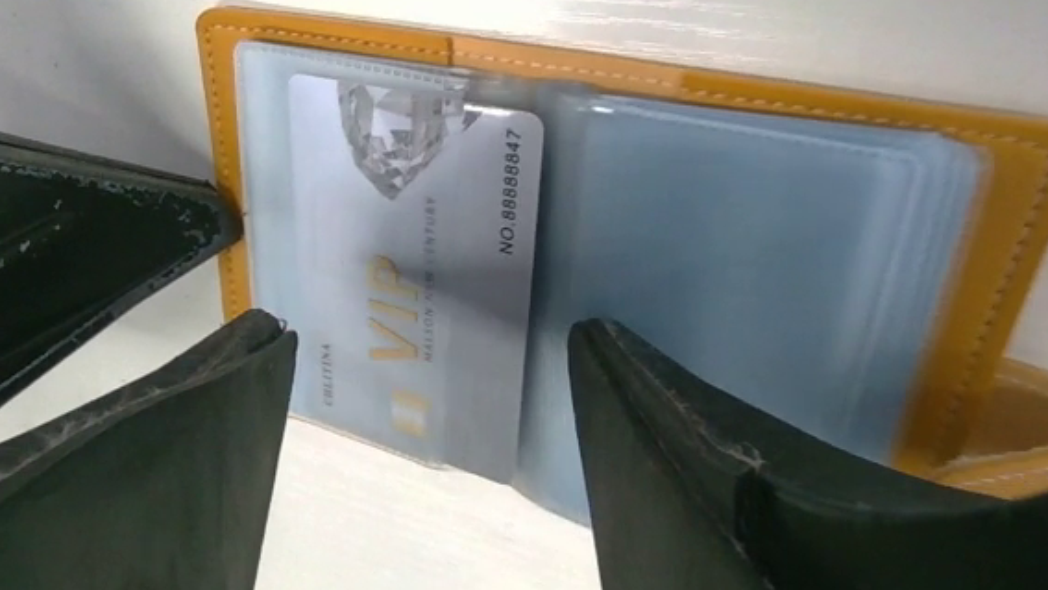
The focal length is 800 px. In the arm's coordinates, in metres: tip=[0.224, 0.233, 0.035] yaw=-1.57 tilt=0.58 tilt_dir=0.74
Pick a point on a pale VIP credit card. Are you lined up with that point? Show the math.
Pale VIP credit card: pixel (416, 163)
Where the gripper would land: (460, 294)
Gap right in the picture ≈ -0.012 m
Gap up in the picture ≈ 0.024 m
Picture right, in the arm's axes = (cos(yaw), sin(yaw)) = (cos(-1.57), sin(-1.57)) = (0.001, -1.000)
Picture up, in the arm's axes = (-sin(yaw), cos(yaw)) = (1.000, 0.001)
Move = gap right · picture right + gap up · picture up = -0.012 · (0.001, -1.000) + 0.024 · (1.000, 0.001) = (0.024, 0.012) m
Target = tip + move = (0.224, 0.233) + (0.024, 0.012) = (0.248, 0.245) m
Distance to move = √(0.024² + 0.012²) = 0.027 m
Lined up (within 0.02 m)? 0.027 ≥ 0.02, so no
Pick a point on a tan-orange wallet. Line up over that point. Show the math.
Tan-orange wallet: pixel (1004, 433)
Where the gripper would land: (460, 294)
Gap right in the picture ≈ 0.100 m
Gap up in the picture ≈ -0.009 m
Picture right, in the arm's axes = (cos(yaw), sin(yaw)) = (cos(-1.57), sin(-1.57)) = (0.001, -1.000)
Picture up, in the arm's axes = (-sin(yaw), cos(yaw)) = (1.000, 0.001)
Move = gap right · picture right + gap up · picture up = 0.100 · (0.001, -1.000) + (-0.009) · (1.000, 0.001) = (-0.009, -0.100) m
Target = tip + move = (0.224, 0.233) + (-0.009, -0.100) = (0.215, 0.133) m
Distance to move = √((-0.009)² + (-0.100)²) = 0.100 m
Lined up before the move (within 0.02 m)? 0.100 ≥ 0.02, so no
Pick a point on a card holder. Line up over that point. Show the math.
Card holder: pixel (973, 169)
Where the gripper would land: (460, 294)
Gap right in the picture ≈ 0.083 m
Gap up in the picture ≈ 0.037 m
Picture right, in the arm's axes = (cos(yaw), sin(yaw)) = (cos(-1.57), sin(-1.57)) = (0.001, -1.000)
Picture up, in the arm's axes = (-sin(yaw), cos(yaw)) = (1.000, 0.001)
Move = gap right · picture right + gap up · picture up = 0.083 · (0.001, -1.000) + 0.037 · (1.000, 0.001) = (0.037, -0.083) m
Target = tip + move = (0.224, 0.233) + (0.037, -0.083) = (0.261, 0.150) m
Distance to move = √(0.037² + (-0.083)²) = 0.091 m
Lined up before the move (within 0.02 m)? 0.091 ≥ 0.02, so no
